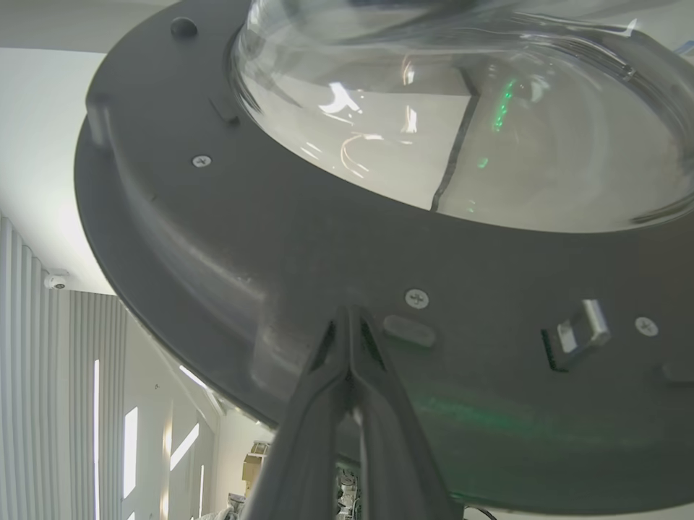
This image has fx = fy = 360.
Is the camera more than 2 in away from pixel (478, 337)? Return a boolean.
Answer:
True
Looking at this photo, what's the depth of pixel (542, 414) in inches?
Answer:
4
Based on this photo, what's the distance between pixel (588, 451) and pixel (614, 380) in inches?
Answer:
1
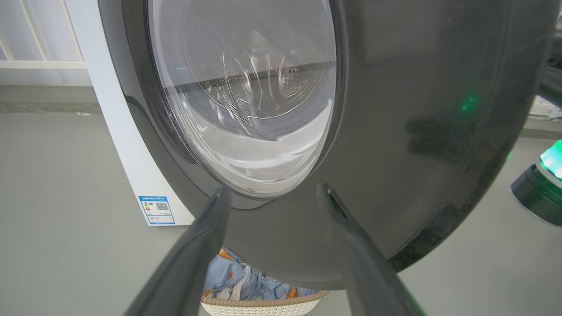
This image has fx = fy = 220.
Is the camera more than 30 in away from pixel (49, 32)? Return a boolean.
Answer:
True
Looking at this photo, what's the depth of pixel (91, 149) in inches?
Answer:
34
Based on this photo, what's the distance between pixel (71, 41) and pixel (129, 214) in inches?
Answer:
38
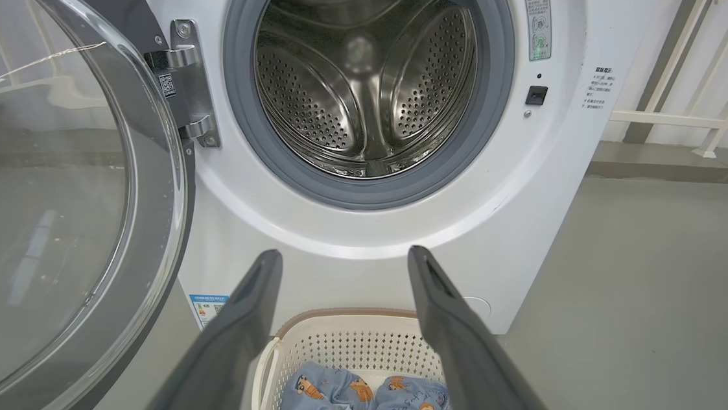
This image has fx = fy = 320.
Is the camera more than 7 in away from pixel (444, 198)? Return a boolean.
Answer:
True
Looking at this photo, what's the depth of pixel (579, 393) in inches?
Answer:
21
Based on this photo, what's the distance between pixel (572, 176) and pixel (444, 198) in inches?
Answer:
6
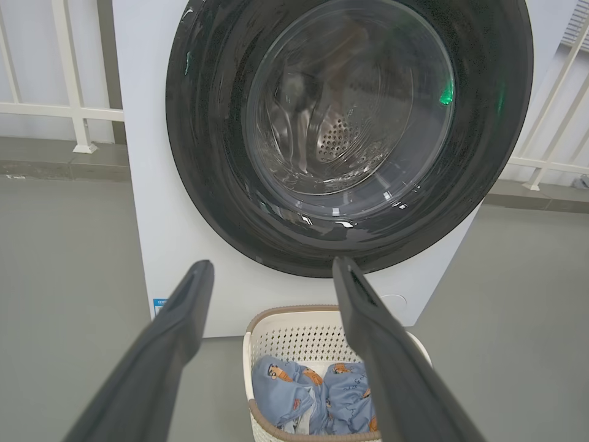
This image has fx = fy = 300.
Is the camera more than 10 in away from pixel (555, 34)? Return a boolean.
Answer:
True
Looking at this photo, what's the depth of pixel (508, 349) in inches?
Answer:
28
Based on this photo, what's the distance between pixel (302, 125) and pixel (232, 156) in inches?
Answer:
5
